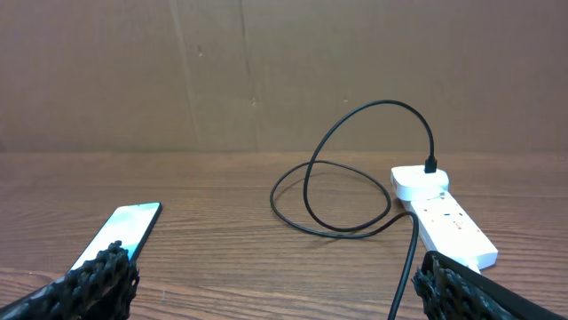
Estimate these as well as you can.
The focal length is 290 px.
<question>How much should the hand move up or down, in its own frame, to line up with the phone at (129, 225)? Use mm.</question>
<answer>194 millimeters down.</answer>
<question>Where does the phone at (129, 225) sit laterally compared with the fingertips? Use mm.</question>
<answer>227 millimeters to the left.</answer>
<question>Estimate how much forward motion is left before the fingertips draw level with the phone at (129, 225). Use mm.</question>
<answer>Approximately 272 millimeters.</answer>
